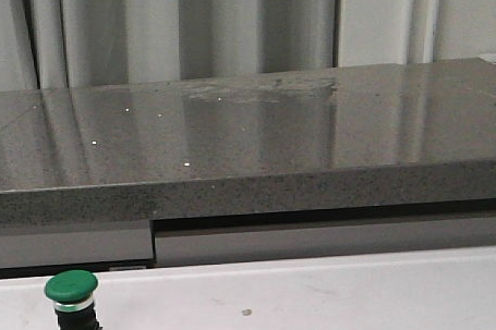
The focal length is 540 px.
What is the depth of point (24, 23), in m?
1.058
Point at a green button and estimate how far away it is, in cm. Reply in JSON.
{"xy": [69, 286], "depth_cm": 38.9}
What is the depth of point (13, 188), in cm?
52.8
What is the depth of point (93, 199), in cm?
52.3
